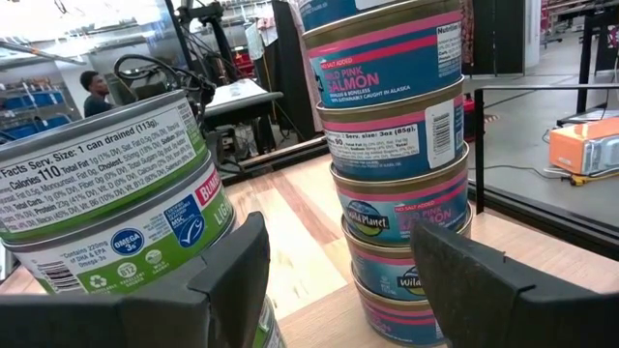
lens-to-surface at (330, 138) distance: 18.5cm
lens-to-surface at (405, 147) distance: 15.8cm
lens-to-surface at (549, 27) distance: 530.0cm
lens-to-surface at (65, 197) distance: 10.1cm
